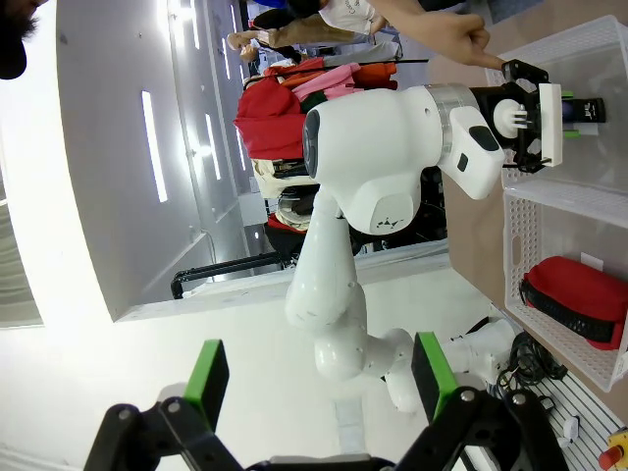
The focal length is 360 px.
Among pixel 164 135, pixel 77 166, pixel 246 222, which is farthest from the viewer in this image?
pixel 246 222

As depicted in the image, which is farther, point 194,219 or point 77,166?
point 194,219

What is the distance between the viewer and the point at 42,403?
208.2 cm

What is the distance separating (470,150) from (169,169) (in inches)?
131.34

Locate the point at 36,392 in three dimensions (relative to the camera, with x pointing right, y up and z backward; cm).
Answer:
(-225.5, -121.8, -205.6)

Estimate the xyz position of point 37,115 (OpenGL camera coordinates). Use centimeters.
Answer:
(-165.7, 75.7, -156.5)

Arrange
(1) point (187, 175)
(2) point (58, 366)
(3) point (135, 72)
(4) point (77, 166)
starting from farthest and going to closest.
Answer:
(1) point (187, 175) → (3) point (135, 72) → (2) point (58, 366) → (4) point (77, 166)

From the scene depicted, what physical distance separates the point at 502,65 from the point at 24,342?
3052mm

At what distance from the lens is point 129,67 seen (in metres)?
2.486

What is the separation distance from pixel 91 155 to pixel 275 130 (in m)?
1.280

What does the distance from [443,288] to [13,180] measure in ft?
9.175

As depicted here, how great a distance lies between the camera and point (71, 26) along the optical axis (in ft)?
5.306

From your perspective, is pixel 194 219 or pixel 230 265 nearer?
pixel 230 265

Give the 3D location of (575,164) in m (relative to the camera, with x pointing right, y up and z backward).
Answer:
(0.376, 0.112, -0.407)

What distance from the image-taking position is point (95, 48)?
6.404 ft

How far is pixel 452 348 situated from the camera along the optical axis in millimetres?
923

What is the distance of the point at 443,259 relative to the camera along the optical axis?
211.3 centimetres

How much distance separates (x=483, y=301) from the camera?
6.843ft

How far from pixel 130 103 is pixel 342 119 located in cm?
287.7

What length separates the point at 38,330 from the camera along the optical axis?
1.923 meters

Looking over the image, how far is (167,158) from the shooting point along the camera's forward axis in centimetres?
317.8

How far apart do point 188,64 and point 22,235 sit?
3.242 metres

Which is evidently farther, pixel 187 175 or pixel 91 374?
pixel 187 175
